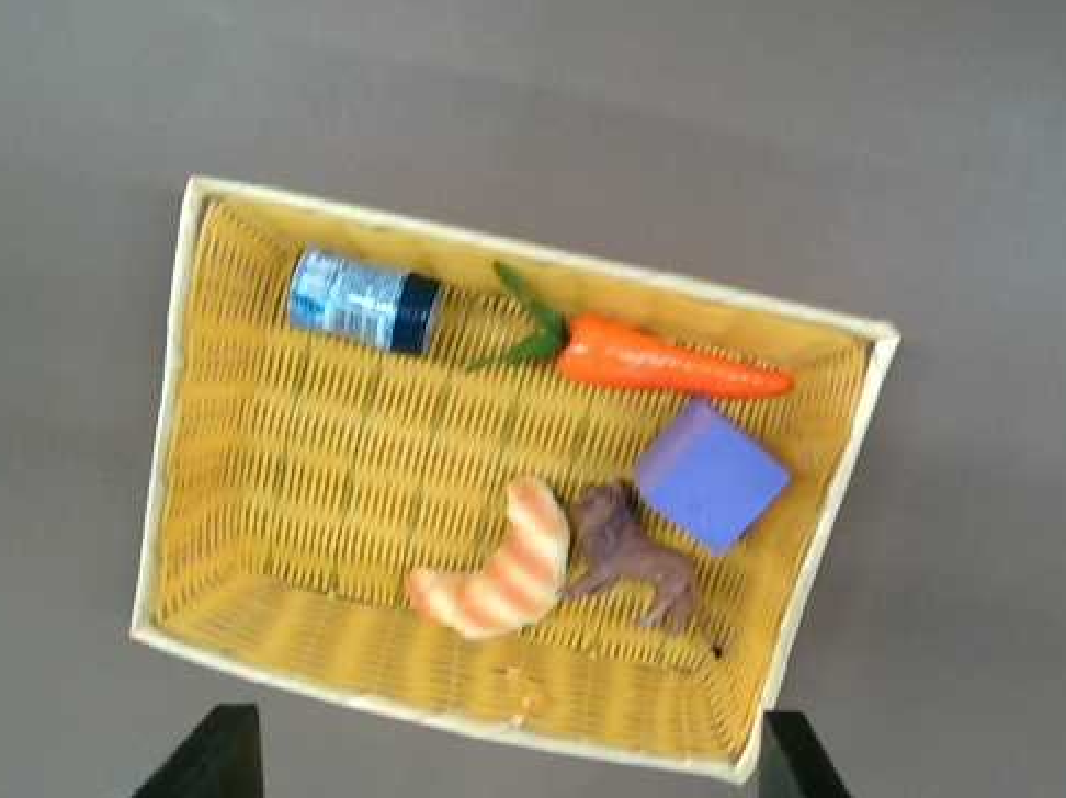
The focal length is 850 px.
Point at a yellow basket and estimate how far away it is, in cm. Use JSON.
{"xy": [174, 439], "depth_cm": 47.8}
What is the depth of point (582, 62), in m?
0.490
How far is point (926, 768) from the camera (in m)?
0.583
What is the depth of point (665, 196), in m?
0.505
